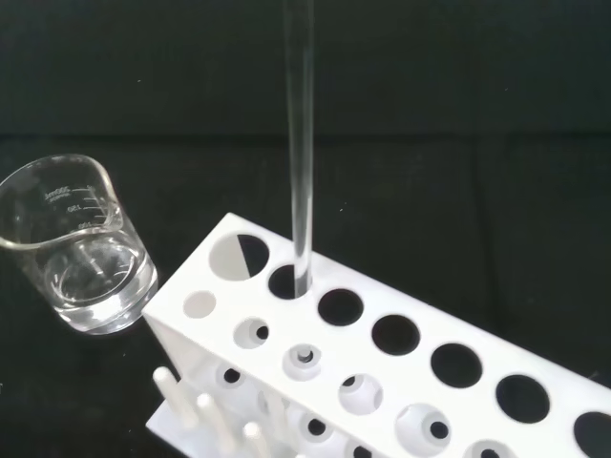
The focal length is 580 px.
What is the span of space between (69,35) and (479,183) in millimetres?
421

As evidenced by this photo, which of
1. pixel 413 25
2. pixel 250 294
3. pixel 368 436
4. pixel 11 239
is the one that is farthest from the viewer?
pixel 413 25

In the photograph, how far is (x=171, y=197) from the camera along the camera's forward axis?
440 mm

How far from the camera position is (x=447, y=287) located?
0.38 m

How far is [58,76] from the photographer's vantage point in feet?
1.77

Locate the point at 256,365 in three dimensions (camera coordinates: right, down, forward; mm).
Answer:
(-23, 60, 256)

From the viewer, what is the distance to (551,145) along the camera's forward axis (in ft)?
1.46

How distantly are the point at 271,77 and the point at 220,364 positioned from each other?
276 millimetres

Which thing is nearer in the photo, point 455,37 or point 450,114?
point 450,114

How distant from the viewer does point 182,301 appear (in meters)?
0.28

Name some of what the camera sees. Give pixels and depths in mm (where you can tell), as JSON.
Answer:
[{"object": "rod", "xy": [300, 143], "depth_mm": 196}, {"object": "beaker", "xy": [79, 258]}]

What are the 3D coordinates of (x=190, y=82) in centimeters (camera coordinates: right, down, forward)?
(-10.5, -13.2, 52.2)

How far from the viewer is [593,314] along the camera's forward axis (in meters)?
0.36

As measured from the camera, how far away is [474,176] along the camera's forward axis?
1.413 ft

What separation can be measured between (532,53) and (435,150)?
0.15 m

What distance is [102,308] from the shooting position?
1.161 ft

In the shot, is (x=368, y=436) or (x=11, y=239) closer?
(x=368, y=436)

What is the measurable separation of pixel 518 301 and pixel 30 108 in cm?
43.0
